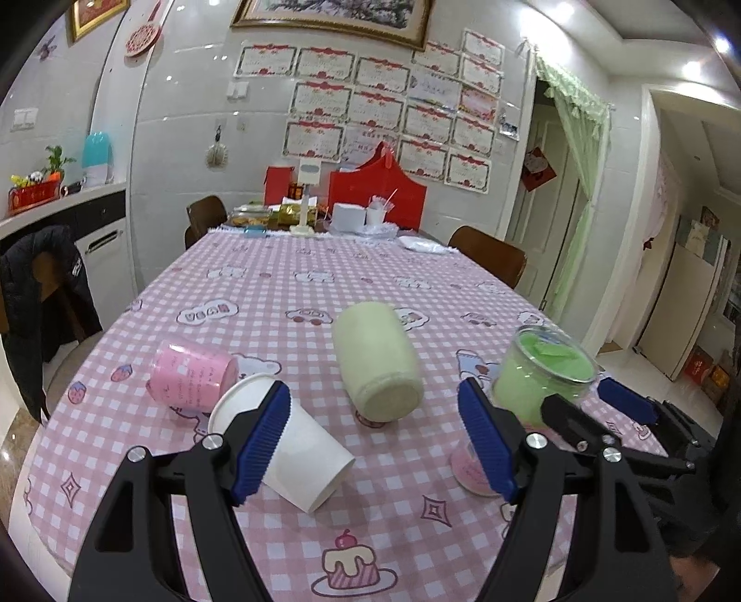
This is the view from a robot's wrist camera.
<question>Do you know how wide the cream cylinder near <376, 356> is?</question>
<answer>7.1 cm</answer>
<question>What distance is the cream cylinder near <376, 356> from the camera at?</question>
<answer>24.3 cm</answer>
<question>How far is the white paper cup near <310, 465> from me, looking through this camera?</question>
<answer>15.0 cm</answer>
